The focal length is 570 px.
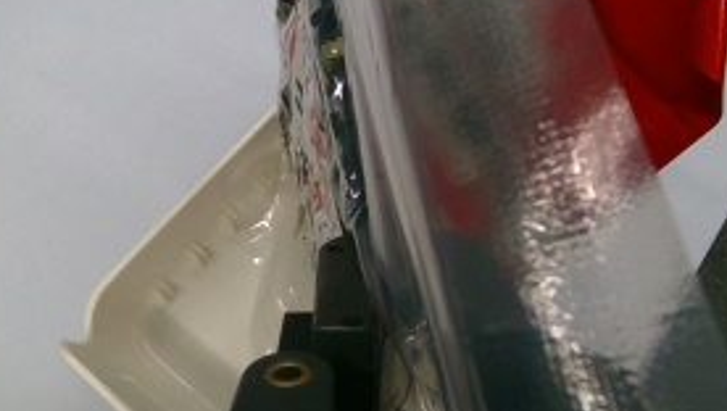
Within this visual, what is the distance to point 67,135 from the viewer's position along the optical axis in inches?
12.46

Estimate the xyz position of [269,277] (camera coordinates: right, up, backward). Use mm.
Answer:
(-49, -38, -298)

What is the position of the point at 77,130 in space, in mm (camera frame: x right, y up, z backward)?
(-160, 42, -318)

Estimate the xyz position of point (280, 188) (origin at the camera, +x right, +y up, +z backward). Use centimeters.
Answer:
(-4.5, 0.9, -31.2)

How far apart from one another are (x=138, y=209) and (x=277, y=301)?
0.297 ft

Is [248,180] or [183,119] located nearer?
[248,180]

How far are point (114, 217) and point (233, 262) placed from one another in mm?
69

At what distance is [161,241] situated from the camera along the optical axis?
25.6 centimetres

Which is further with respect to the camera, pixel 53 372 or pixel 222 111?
pixel 222 111

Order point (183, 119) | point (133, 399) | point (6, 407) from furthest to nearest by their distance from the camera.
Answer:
point (183, 119) → point (6, 407) → point (133, 399)

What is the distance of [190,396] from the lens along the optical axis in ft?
0.893

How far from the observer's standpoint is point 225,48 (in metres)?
0.345

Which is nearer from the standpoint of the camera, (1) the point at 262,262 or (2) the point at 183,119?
(1) the point at 262,262

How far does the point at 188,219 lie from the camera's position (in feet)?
0.874

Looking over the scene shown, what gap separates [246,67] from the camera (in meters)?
0.342

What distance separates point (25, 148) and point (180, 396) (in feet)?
0.536

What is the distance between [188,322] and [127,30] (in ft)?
0.595

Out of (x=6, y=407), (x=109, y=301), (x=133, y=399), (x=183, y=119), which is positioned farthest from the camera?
(x=183, y=119)

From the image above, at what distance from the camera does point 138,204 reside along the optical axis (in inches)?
12.00

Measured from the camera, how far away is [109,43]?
34.0 cm

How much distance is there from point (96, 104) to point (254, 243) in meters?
0.124

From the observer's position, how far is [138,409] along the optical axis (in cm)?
20.5

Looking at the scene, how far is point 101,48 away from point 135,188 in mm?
94
